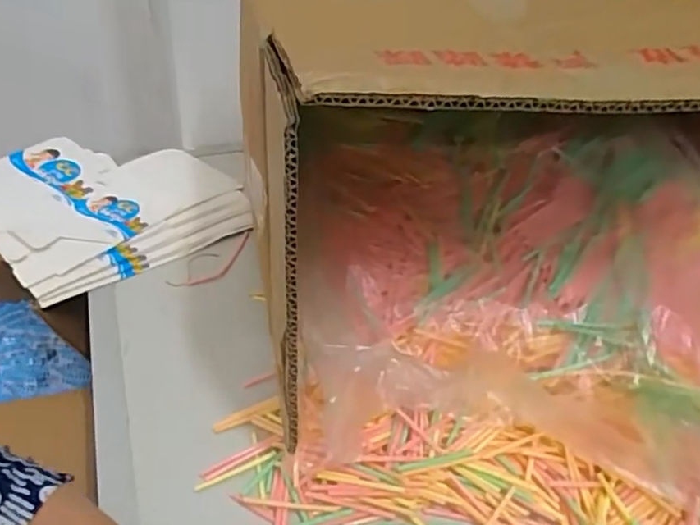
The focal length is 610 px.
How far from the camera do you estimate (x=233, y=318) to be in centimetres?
57.5

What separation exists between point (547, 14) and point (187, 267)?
424mm

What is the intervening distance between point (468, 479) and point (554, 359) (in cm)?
11.0

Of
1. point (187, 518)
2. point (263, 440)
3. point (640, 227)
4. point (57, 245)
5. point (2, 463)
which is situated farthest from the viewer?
point (57, 245)

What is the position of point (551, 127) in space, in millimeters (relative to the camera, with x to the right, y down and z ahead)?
(182, -123, 568)

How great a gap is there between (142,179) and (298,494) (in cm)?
45.7

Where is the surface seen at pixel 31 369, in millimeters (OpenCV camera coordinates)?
(-404, 136, 744)

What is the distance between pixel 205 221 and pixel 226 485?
327mm

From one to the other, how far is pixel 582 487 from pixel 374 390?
18.1cm

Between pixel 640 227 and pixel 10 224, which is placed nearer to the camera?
pixel 640 227

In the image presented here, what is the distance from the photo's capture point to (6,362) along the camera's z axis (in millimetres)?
766

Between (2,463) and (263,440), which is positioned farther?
(263,440)

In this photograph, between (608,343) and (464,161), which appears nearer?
(608,343)

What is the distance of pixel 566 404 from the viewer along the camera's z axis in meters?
0.452

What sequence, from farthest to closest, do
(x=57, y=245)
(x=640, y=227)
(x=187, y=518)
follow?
(x=57, y=245), (x=640, y=227), (x=187, y=518)

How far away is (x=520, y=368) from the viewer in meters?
0.465

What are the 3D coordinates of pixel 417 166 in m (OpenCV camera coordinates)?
(0.060, -0.087, 0.552)

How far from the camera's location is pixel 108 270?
0.598 m

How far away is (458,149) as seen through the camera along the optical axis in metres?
0.564

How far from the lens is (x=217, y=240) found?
657 millimetres

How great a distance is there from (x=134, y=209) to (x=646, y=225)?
0.507m

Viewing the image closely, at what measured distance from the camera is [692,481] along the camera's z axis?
0.409 meters

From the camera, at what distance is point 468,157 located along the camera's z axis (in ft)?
1.839
